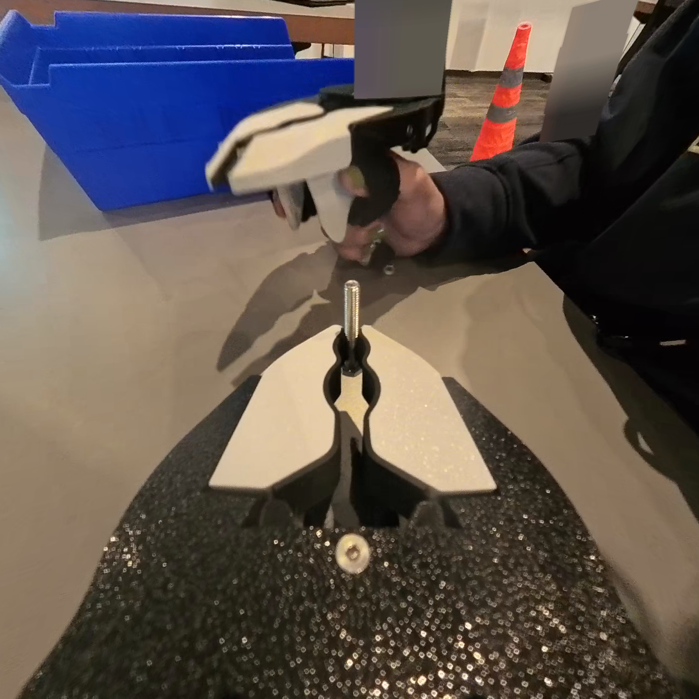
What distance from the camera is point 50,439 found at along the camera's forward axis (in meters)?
0.15

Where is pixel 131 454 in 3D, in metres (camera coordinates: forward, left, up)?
(0.154, 0.114, -0.055)

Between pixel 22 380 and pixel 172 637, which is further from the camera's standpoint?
pixel 22 380

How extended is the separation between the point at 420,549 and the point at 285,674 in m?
0.03

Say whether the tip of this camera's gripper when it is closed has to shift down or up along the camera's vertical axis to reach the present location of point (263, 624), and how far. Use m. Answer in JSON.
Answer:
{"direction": "down", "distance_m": 0.049}

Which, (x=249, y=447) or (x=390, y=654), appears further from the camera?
(x=249, y=447)

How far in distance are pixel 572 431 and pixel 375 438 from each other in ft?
0.55

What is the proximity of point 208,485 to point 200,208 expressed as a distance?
31.0 cm

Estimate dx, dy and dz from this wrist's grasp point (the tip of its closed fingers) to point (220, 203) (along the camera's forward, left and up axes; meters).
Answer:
(0.157, 0.133, 0.140)

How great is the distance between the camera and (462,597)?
4.5 cm

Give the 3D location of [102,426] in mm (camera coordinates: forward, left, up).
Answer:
(161, 136, -42)

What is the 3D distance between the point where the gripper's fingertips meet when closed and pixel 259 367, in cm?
7.7

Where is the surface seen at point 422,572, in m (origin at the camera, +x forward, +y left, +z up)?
(0.047, -0.012, -0.036)

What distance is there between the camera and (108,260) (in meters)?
0.24

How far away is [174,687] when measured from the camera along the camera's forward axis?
1.46 inches

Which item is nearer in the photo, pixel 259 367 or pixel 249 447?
pixel 249 447

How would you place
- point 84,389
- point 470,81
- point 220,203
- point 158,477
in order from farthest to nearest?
point 470,81, point 220,203, point 84,389, point 158,477

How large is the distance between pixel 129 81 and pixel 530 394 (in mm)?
361

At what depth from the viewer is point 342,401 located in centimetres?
18.0

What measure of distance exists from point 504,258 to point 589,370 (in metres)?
0.13

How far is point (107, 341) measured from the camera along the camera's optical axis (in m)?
0.19

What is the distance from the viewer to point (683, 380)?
0.18m

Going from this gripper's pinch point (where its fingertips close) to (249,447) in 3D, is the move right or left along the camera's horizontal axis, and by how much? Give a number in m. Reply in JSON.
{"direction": "left", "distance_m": 0.025}

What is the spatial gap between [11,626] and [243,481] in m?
0.14

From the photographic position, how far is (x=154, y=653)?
0.130ft

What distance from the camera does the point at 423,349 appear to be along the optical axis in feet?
0.68

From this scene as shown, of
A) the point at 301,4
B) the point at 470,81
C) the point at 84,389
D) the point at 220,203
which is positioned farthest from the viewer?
the point at 470,81
